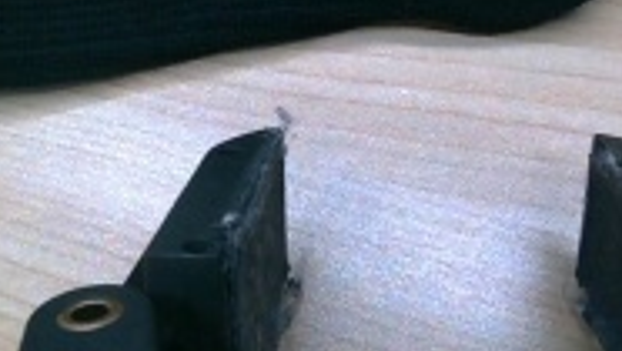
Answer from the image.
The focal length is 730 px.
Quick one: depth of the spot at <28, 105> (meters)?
The depth is 0.128 m.
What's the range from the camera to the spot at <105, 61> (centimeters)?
The depth is 12.7 cm.
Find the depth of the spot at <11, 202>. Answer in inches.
Around 4.7 in.
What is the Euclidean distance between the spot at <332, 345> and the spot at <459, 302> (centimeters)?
roughly 1.9 cm
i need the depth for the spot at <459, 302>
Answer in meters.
0.105 m from the camera.
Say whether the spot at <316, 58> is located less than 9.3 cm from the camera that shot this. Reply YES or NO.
NO.
